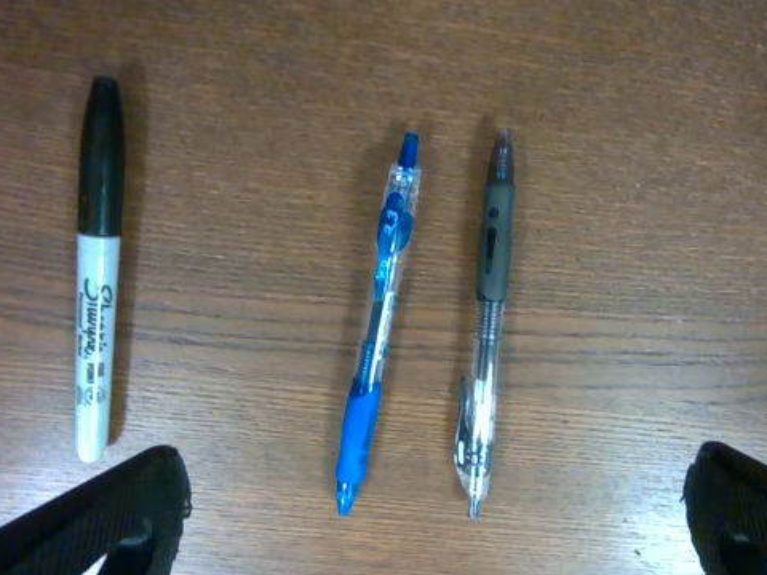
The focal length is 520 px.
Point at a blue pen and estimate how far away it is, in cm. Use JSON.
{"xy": [395, 230], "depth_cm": 17.1}
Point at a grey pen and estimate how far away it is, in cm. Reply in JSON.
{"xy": [480, 385], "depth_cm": 19.1}
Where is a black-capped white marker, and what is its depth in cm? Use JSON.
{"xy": [99, 190], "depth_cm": 16.7}
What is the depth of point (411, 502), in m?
0.208
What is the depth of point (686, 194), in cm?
18.5
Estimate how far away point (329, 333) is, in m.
0.192
